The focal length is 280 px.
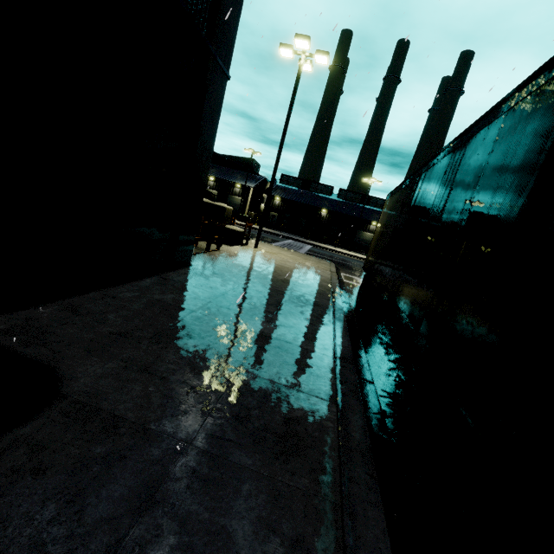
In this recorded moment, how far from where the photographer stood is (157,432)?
2.28 meters

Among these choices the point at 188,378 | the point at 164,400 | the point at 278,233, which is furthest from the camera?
the point at 278,233

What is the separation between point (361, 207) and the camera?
167 ft

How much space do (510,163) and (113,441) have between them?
4029 millimetres

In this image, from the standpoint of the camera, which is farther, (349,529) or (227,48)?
(227,48)

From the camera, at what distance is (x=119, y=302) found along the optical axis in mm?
4414

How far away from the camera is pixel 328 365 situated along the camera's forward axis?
4.20m

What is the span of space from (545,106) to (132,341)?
467 cm

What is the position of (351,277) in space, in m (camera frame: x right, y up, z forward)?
(4.40, -0.03, 16.28)

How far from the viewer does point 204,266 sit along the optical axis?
8.26m

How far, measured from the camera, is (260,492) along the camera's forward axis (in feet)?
6.62

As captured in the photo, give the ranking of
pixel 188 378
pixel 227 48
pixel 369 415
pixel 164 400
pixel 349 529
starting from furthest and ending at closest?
pixel 227 48 → pixel 369 415 → pixel 188 378 → pixel 164 400 → pixel 349 529

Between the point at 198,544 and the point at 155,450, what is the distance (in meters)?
0.72

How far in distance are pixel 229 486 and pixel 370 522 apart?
3.44 feet

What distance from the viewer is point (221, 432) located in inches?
96.4

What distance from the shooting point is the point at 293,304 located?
687 centimetres

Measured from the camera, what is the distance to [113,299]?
4477mm

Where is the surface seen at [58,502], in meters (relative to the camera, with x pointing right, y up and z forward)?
(-1.29, -1.33, 1.64)

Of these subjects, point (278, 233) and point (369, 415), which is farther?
point (278, 233)

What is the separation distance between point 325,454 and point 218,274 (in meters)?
5.84

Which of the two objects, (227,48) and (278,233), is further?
(278,233)

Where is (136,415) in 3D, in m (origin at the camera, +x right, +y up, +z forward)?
(-1.21, -1.19, 2.38)

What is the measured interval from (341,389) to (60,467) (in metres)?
2.88
